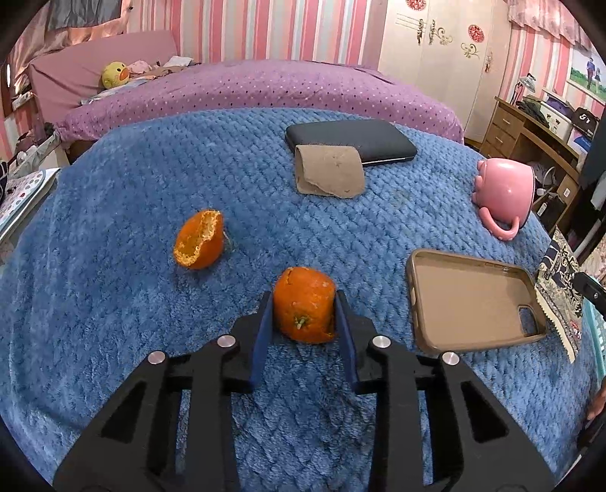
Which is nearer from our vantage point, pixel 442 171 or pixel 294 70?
pixel 442 171

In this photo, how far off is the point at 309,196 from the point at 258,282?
9.2cm

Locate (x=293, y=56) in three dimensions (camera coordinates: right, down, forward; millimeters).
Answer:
(-109, -2092, 2043)

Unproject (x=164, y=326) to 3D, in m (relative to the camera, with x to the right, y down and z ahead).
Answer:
(-0.078, 0.048, 0.109)

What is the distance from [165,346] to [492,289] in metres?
0.231

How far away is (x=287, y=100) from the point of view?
2.432 ft

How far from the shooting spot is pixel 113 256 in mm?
130

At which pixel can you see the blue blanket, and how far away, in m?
(113, 302), 0.109 m

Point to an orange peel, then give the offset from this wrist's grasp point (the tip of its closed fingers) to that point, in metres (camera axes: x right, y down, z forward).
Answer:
(304, 305), offset (0.001, -0.005, -0.026)

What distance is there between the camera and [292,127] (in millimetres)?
245

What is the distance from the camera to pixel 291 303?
4.16 inches

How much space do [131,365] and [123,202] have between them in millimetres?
149

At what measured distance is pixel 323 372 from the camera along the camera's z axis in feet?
0.337

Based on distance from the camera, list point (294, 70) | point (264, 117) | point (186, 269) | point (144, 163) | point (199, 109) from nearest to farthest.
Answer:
1. point (186, 269)
2. point (144, 163)
3. point (264, 117)
4. point (199, 109)
5. point (294, 70)

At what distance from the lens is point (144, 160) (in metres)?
0.211

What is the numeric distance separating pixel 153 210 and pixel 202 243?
0.260 ft

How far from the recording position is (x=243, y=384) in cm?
6.0

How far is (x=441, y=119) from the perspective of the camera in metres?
0.761

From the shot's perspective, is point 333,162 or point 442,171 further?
point 442,171
